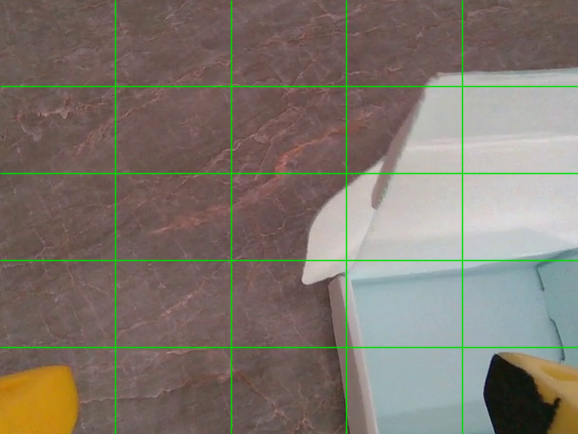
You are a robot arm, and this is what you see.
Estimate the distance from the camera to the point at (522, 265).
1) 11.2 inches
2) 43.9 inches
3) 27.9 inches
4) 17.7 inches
1
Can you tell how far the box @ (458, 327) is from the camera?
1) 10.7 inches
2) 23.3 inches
1
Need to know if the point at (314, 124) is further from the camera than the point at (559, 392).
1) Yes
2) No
1
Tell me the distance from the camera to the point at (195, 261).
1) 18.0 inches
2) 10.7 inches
2
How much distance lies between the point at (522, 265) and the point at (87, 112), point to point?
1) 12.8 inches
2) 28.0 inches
1
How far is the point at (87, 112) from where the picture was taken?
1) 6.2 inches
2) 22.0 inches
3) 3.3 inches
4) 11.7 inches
4
